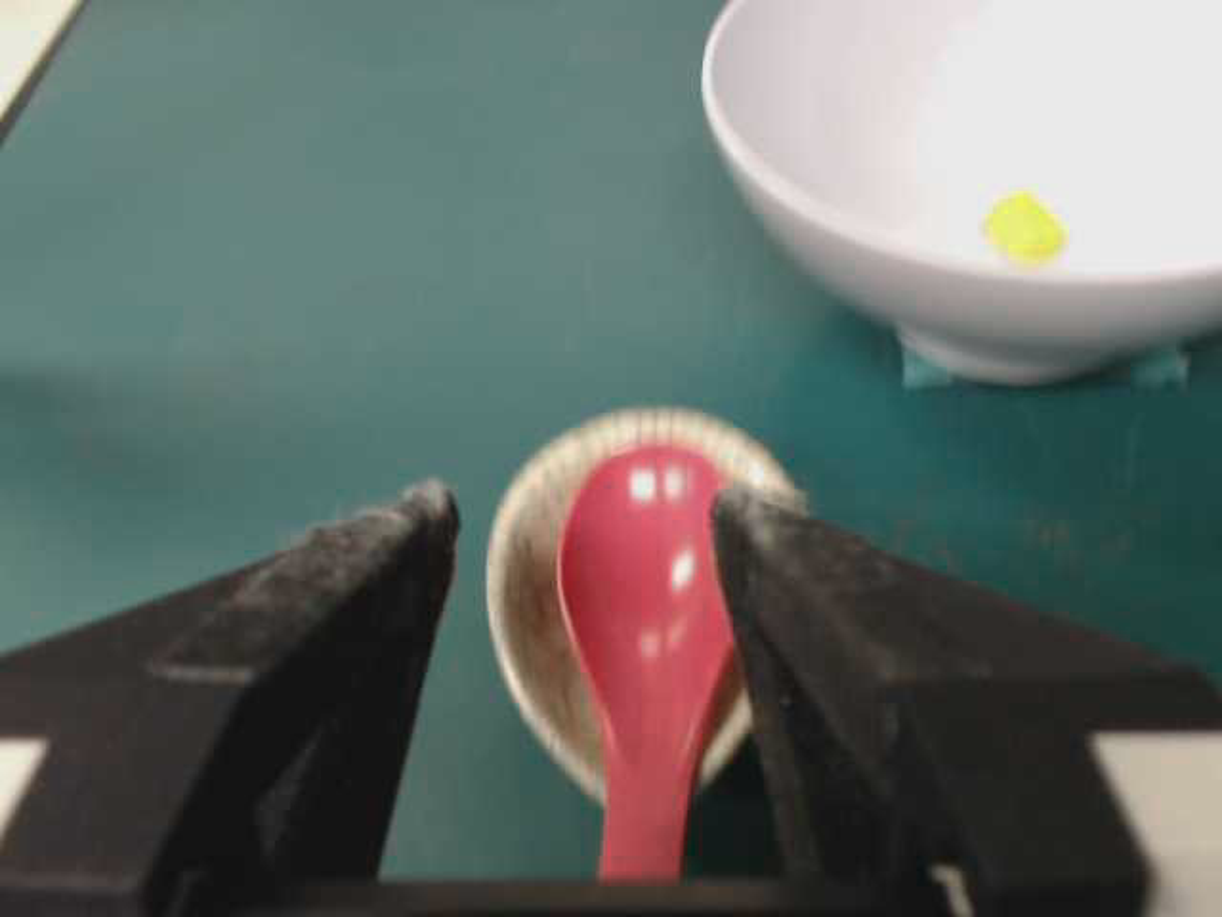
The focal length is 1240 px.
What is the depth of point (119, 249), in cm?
37.1
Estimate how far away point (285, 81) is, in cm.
43.2
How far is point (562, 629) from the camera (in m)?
0.24
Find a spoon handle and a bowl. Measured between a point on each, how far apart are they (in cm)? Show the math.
Spoon handle: at (646, 791), depth: about 20.5 cm
Bowl: at (881, 125), depth: about 32.8 cm
Offset in the image plane: about 15.9 cm
Depth offset = 32.8 - 20.5 = 12.3 cm
Total distance = sqrt(offset in the image plane^2 + depth offset^2) = sqrt(15.9^2 + 12.3^2) = 20.1 cm
